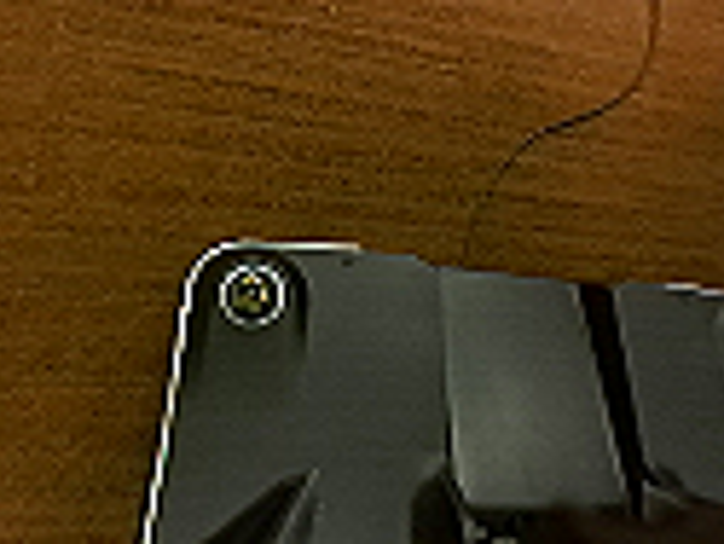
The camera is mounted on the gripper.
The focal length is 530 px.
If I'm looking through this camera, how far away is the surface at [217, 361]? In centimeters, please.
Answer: 43.3 centimeters
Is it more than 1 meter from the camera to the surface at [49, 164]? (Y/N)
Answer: N
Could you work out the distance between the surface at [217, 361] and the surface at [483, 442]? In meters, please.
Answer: 0.247 meters
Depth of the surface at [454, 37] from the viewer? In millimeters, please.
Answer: 903 millimeters
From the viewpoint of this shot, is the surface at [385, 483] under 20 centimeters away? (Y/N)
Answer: N
